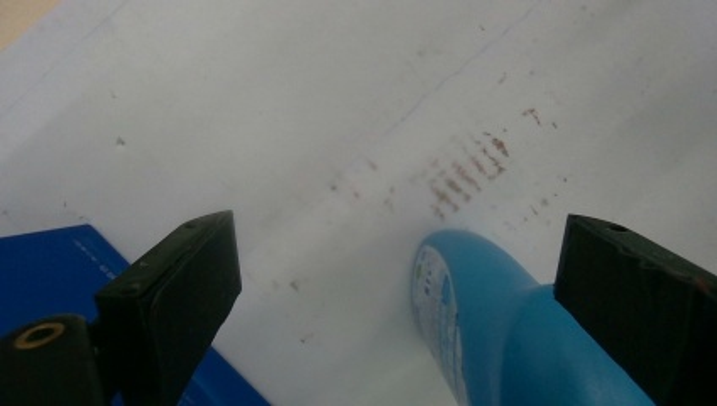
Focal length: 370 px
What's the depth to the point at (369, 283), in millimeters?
271
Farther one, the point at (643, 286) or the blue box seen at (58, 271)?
blue box seen at (58, 271)
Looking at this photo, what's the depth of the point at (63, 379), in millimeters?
50
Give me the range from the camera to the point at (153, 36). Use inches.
9.7
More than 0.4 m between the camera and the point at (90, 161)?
no
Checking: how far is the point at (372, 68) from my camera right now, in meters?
0.258
